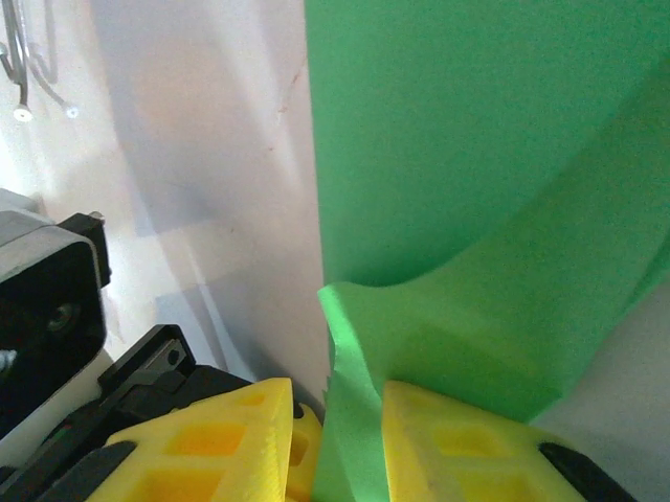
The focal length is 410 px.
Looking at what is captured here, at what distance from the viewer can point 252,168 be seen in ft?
0.402

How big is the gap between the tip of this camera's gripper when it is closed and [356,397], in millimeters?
8

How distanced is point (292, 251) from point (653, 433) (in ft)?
0.288

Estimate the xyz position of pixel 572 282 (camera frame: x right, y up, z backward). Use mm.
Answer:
(35, -5, -60)

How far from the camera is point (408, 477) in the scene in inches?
2.56

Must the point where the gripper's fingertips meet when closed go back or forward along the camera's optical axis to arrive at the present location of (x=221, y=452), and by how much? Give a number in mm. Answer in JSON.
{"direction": "back", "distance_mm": 21}

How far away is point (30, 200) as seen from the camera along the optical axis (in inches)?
22.16

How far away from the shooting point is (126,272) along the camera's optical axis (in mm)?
293

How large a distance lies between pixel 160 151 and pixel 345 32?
12.0 centimetres

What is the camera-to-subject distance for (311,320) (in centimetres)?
12.2

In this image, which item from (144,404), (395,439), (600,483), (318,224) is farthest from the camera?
(144,404)

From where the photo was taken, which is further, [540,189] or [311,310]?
[311,310]

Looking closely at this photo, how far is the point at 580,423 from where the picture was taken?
0.068 metres

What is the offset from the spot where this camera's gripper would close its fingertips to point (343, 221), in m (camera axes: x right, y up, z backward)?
(0.001, 0.041, -0.005)

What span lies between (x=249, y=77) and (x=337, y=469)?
109 millimetres

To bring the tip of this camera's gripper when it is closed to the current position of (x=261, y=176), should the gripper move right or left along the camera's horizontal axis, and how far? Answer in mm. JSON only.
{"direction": "left", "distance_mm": 22}

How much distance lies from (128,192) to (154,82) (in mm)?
90

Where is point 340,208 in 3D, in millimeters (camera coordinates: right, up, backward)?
(2, 10, -98)

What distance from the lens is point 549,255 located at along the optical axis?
0.201ft

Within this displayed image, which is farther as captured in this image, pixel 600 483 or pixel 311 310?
pixel 311 310

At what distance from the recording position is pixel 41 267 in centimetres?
9.6

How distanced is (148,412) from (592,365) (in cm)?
11.8

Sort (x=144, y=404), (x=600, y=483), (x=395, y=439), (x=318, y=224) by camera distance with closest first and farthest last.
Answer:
1. (x=600, y=483)
2. (x=395, y=439)
3. (x=318, y=224)
4. (x=144, y=404)

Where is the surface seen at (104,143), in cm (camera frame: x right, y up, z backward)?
(-13.5, 6.3, -24.1)

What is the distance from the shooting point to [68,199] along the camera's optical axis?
15.57 inches

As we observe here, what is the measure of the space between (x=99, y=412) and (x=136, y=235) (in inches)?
5.46
